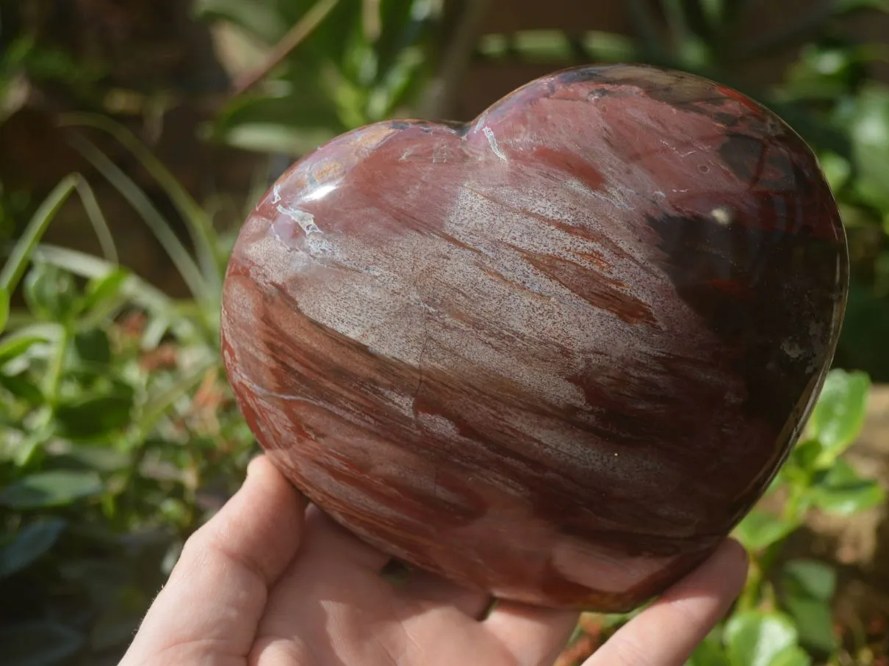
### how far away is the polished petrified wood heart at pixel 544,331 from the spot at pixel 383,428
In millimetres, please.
50

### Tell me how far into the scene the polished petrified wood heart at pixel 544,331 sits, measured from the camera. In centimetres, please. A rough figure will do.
32

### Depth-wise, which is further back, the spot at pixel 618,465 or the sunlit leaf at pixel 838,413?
sunlit leaf at pixel 838,413

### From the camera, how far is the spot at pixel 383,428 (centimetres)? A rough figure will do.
33

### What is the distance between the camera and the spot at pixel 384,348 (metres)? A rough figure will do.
0.33

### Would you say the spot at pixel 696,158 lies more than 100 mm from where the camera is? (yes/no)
Yes.

